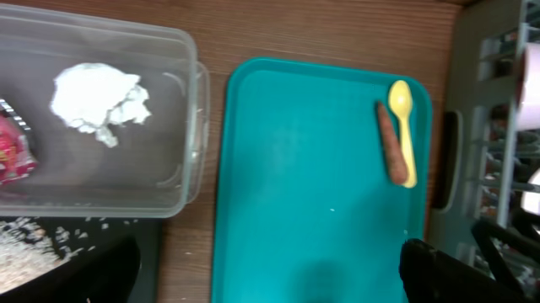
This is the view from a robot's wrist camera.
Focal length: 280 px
Prompt: fingertips—the teal tray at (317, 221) distance in cm? Round it.
Response: 31

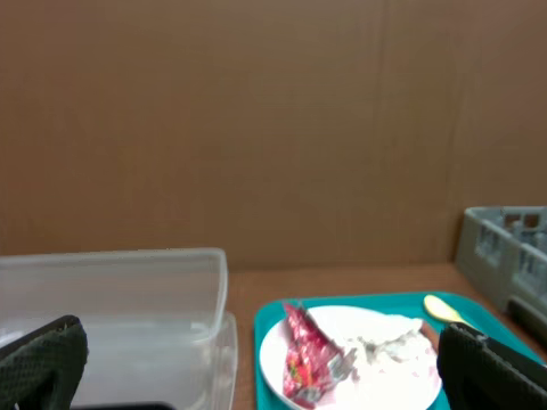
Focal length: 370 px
Prompt: fingertips—the red wrapper distance in cm? Round it.
Response: 32

